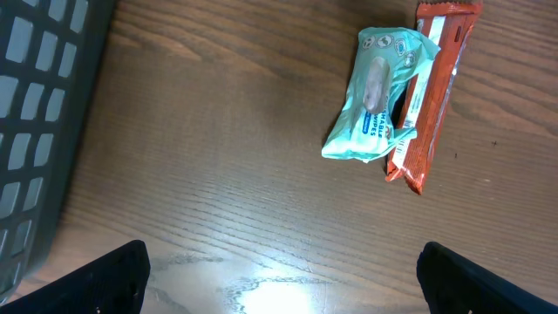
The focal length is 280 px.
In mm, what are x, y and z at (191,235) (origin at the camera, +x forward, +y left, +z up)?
(274, 87, -75)

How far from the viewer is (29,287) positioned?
278mm

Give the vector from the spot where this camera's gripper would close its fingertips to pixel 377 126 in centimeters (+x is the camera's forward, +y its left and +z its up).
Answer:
(13.2, -7.8, 5.9)

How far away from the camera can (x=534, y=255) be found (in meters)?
0.273

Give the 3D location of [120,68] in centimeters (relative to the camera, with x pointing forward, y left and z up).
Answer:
(26.7, 15.2, 8.5)

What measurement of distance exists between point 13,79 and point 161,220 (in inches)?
6.15

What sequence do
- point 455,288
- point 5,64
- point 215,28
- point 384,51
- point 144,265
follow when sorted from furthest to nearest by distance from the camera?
point 215,28
point 384,51
point 5,64
point 144,265
point 455,288

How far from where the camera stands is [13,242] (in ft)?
0.703

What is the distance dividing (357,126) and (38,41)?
0.755 ft

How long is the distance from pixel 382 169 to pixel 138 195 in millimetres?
237

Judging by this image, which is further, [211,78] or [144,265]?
[211,78]

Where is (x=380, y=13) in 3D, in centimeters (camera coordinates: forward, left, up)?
(26.3, -9.3, 13.5)

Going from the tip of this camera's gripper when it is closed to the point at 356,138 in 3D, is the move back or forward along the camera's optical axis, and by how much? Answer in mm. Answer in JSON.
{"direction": "forward", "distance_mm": 137}

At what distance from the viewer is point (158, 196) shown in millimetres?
273

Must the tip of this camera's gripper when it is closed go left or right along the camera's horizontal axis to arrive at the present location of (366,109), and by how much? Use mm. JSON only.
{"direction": "right", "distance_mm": 70}

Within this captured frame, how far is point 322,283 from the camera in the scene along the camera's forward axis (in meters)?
0.275

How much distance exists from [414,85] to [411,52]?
0.027 meters

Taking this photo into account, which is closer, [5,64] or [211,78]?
[5,64]

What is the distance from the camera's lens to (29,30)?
0.175m

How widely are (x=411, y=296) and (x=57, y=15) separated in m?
0.376

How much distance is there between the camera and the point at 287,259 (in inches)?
10.82

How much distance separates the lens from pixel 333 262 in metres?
0.275

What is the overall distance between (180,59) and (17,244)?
0.202m

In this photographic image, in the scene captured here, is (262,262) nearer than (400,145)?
No

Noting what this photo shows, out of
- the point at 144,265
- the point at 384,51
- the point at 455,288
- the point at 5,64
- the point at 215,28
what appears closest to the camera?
the point at 455,288

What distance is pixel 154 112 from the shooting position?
0.269 meters

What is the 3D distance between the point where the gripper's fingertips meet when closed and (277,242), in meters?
0.185
